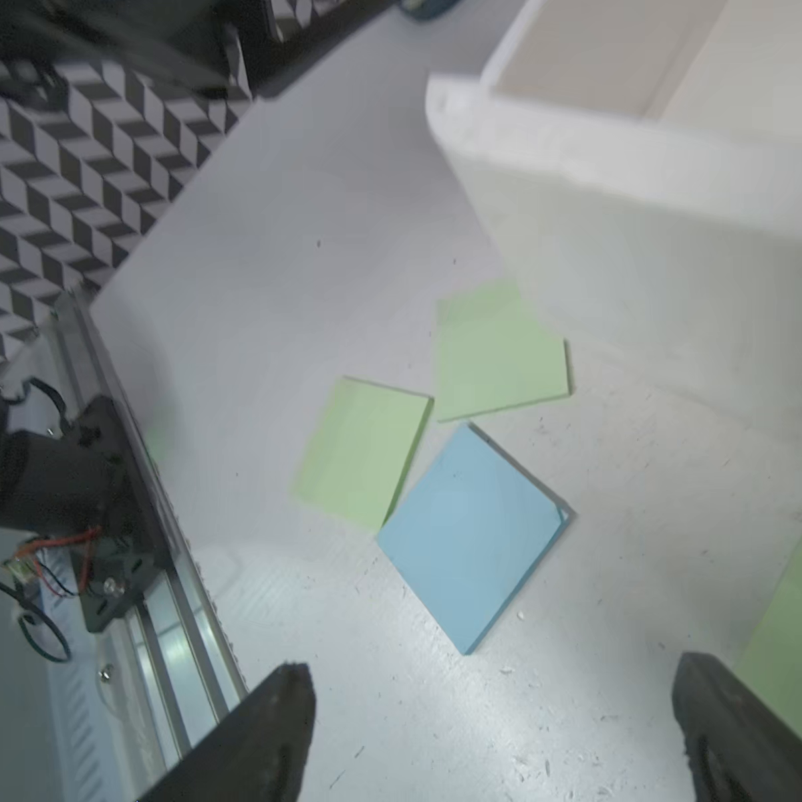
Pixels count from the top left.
fingertip offset to the paper at (500,357) ... Right: 2.1 cm, then up: 0.2 cm, then forward: 17.6 cm.
distance, fingertips to the blue note ... 12.9 cm.
